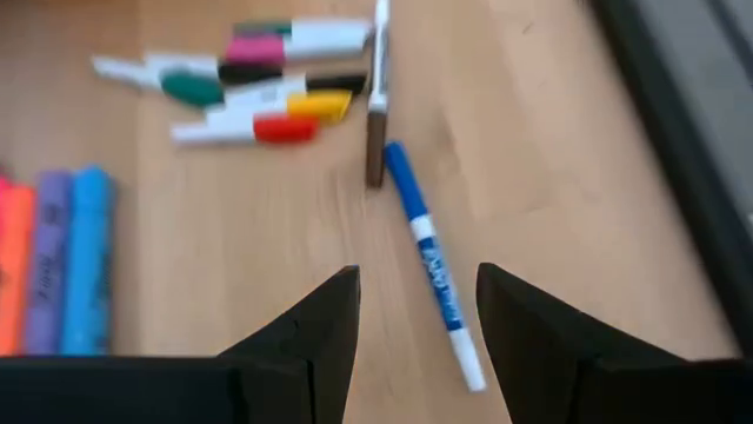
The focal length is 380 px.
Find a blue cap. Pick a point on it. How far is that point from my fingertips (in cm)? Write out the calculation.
Where the fingertips would meet: pixel (415, 278), depth ≈ 10.9 cm
Blue cap: pixel (395, 157), depth ≈ 21.8 cm
Forward = object depth − fingertip depth = 21.8 − 10.9 = 10.9 cm
Right of the fingertips ≈ -0.1 cm
Down from the fingertips ≈ -5.1 cm
Straight-line distance = √(forward² + right² + down²) = √(10.9² + (-0.1)² + (-5.1)²) = 12.0 cm
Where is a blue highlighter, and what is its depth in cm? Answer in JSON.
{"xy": [85, 342], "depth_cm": 18.3}
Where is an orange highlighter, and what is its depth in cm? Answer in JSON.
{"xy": [17, 224], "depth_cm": 19.9}
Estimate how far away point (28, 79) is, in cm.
24.2
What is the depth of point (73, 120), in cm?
23.4
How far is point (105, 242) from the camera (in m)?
0.204
